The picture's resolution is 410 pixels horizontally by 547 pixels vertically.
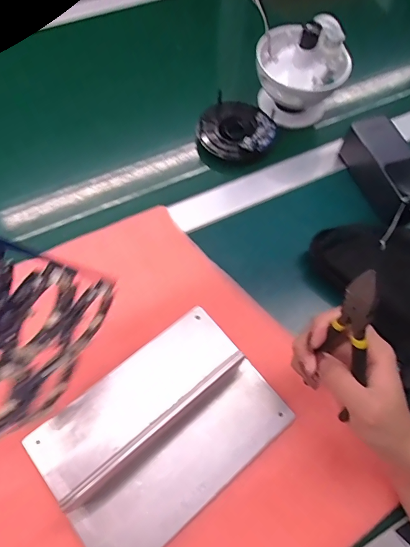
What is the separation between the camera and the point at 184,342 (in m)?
0.38

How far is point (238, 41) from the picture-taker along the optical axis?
793 millimetres

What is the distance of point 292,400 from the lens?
358 mm

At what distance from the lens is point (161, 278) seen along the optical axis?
0.41 m

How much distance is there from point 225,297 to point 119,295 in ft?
0.37

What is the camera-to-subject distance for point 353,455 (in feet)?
1.14

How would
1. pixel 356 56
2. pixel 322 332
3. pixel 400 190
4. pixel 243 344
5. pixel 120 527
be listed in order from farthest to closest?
pixel 356 56 > pixel 400 190 > pixel 243 344 > pixel 120 527 > pixel 322 332

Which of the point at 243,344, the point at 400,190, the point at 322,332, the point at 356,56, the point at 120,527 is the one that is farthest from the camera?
the point at 356,56

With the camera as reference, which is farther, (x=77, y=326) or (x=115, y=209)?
(x=115, y=209)

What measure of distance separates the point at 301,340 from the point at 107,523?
0.719 feet

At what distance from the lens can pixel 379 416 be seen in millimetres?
270

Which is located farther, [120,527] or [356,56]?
[356,56]

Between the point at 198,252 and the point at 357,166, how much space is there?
0.23 metres

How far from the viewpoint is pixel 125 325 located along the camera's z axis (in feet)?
1.34

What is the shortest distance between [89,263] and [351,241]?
0.28 metres

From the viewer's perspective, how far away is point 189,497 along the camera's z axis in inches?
12.79

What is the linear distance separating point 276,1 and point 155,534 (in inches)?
35.89

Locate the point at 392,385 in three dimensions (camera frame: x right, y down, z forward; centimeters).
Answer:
(14.0, 8.3, 28.3)

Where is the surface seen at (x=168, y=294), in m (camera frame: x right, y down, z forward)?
(-0.040, 0.023, 0.415)

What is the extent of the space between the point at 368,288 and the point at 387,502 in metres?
0.22

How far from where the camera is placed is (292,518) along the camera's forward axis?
1.072 ft

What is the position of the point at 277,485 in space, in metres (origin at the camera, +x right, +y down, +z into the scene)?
(0.065, 0.187, 0.337)

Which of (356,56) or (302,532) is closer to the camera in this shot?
(302,532)
